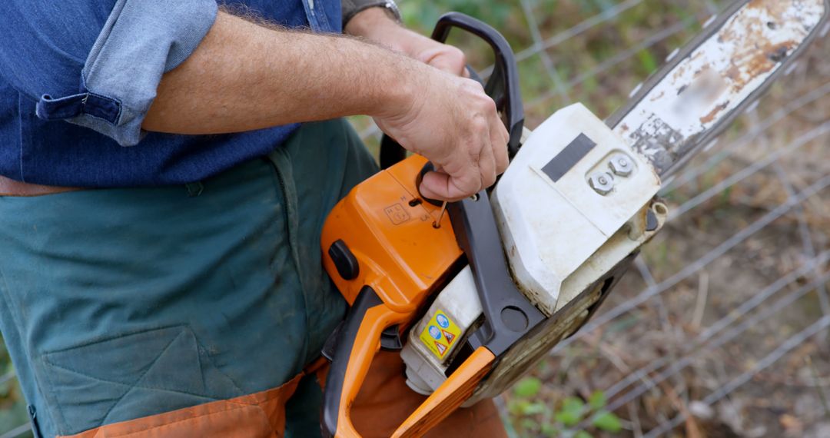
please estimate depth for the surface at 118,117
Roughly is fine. 81 centimeters.
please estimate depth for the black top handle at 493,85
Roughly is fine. 111 centimeters.
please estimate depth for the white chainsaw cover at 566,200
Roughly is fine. 100 centimeters.
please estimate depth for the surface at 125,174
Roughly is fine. 95 centimeters.
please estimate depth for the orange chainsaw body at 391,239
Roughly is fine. 102 centimeters.
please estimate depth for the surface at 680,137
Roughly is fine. 114 centimeters.
